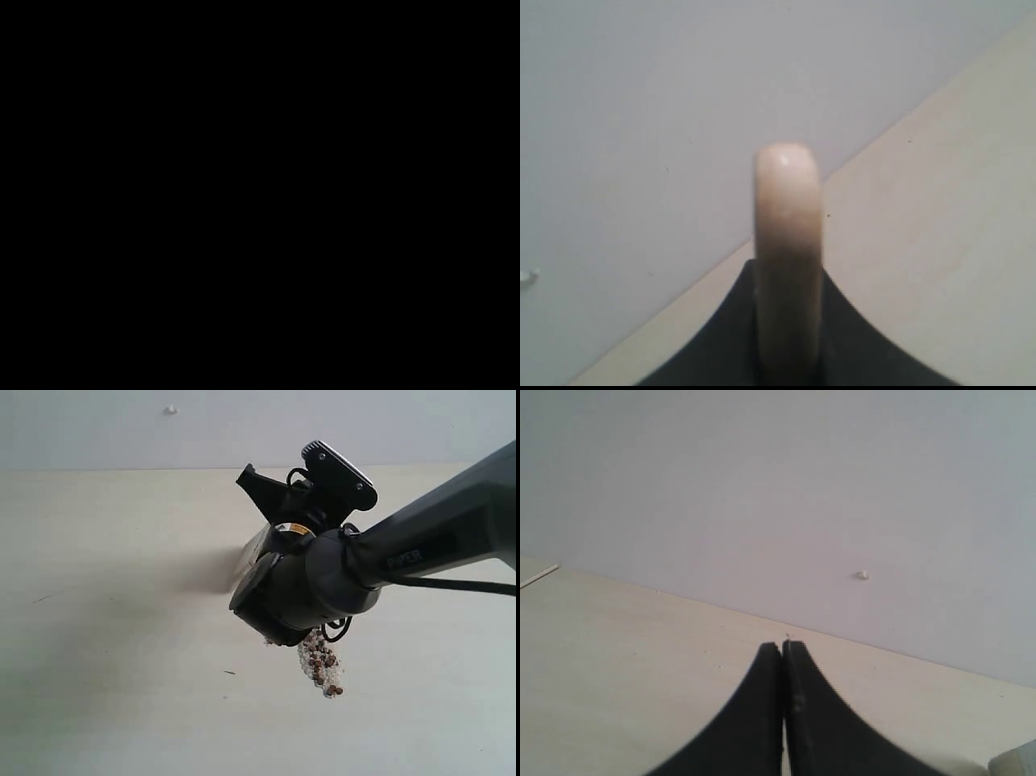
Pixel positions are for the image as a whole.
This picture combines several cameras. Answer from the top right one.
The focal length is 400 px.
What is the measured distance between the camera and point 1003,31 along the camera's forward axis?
461 mm

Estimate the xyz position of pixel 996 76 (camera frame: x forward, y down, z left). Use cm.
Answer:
(41.2, -11.8, -22.2)

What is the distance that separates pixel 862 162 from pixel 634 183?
0.24 meters

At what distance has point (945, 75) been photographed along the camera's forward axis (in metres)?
0.46

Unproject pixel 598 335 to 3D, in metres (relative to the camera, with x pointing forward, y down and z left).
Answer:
(0.455, 0.156, 0.198)

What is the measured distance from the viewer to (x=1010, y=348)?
0.736 ft

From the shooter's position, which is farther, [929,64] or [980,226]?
[929,64]

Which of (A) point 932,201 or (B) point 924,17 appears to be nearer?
(A) point 932,201

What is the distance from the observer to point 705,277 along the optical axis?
1.535 ft

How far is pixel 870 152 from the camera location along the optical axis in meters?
0.45

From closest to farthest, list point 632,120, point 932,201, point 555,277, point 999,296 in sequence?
point 999,296
point 932,201
point 632,120
point 555,277

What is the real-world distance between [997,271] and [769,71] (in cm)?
26.5

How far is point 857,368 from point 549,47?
0.37m

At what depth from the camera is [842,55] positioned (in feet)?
1.36

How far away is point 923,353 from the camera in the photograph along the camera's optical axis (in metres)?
0.25

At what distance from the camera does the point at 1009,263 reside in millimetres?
259

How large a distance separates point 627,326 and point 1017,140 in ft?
1.42

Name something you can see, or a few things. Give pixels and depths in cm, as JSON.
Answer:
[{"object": "paint brush", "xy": [789, 201], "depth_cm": 6.9}]
